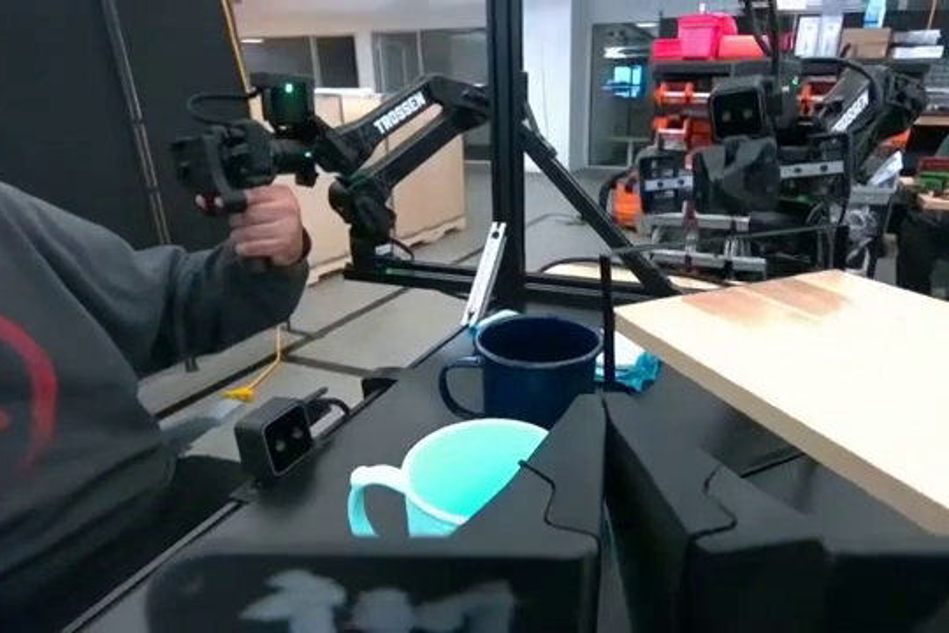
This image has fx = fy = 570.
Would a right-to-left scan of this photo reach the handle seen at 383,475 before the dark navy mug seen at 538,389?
no
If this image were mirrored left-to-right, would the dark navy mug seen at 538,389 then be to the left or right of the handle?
left
